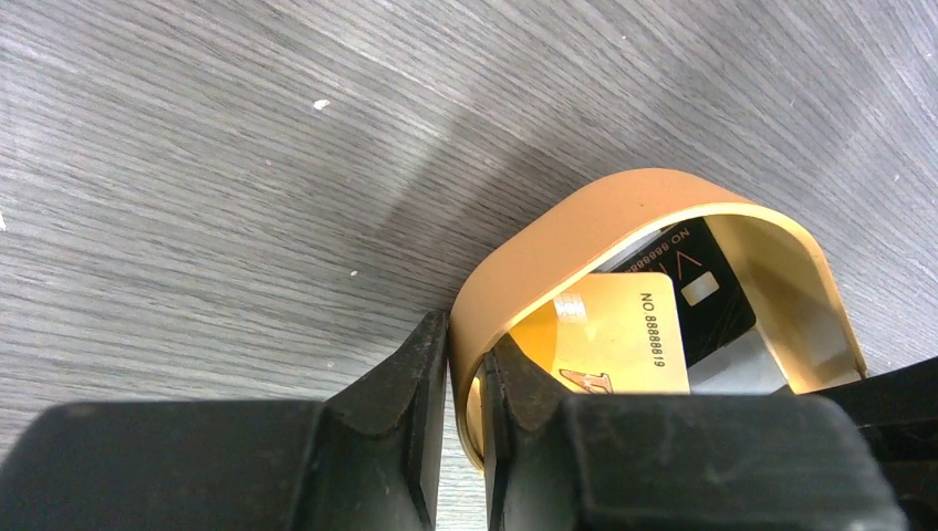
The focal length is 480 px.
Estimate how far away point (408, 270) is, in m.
0.140
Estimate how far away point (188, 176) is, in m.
0.109
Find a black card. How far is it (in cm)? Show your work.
Position in the image: (681, 253)
Edges: (655, 240), (729, 341)
Size in pixels = sqrt((729 - 655)^2 + (341 - 240)^2) = 125 px
Real size: about 4.1 cm
Distance = focal length * real size / size in pixels = 480 * 4.1 / 125 = 15.7 cm
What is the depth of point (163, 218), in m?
0.110
